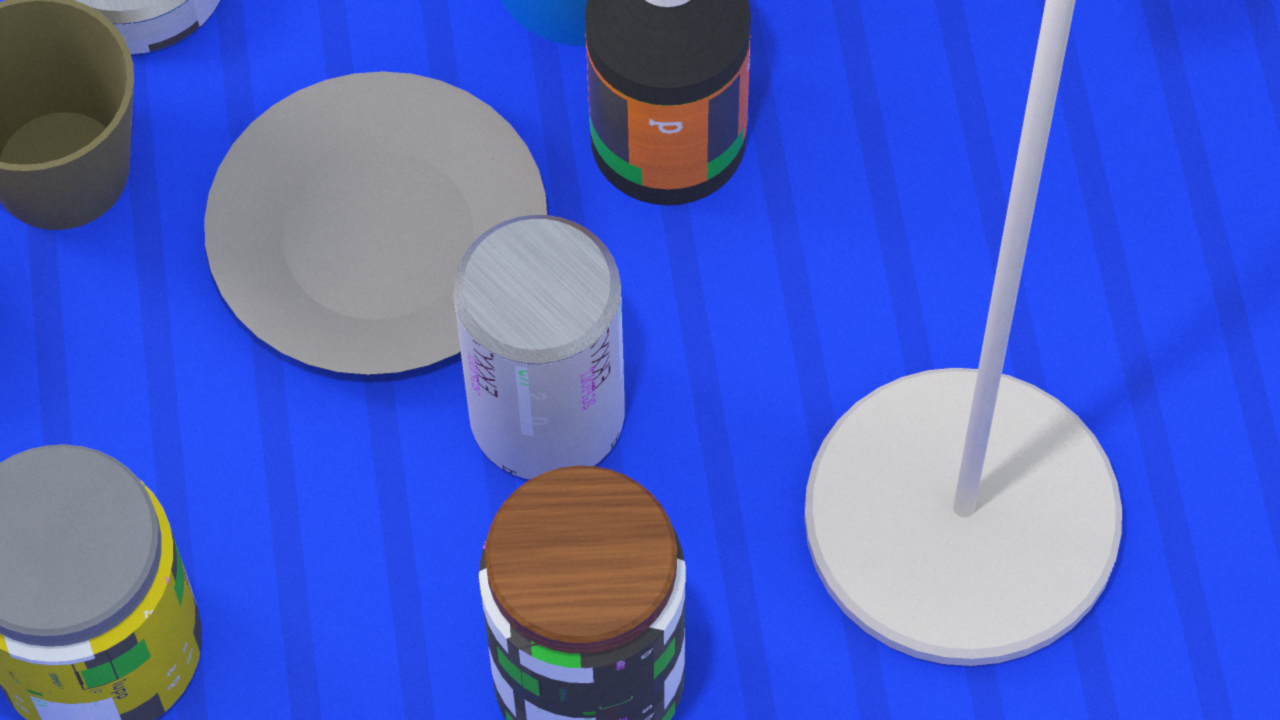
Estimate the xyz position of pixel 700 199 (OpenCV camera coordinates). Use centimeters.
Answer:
(2.7, -7.0, 149.7)

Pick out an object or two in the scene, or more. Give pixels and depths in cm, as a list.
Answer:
- jar (584, 600): 127.0 cm
- can (541, 344): 133.1 cm

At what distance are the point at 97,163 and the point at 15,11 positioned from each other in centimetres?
7.8

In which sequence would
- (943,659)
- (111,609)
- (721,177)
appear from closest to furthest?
(111,609) < (943,659) < (721,177)

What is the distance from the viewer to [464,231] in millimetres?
1487

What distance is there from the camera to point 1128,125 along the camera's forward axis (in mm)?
1511

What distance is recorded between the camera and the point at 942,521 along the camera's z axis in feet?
4.638

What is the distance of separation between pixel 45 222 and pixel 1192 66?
0.512 m

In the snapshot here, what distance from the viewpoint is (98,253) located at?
58.59 inches

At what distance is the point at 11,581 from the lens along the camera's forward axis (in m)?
1.296

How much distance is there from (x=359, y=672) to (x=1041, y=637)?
0.280 metres

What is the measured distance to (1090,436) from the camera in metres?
1.430

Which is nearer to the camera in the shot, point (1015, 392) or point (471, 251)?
point (471, 251)

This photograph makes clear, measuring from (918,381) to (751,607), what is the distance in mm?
121

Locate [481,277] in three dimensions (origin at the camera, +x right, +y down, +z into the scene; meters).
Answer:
(-0.062, -0.033, 1.344)

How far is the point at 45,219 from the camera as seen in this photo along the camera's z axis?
4.855ft

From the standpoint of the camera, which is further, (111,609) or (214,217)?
(214,217)

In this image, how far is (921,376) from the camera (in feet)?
4.734
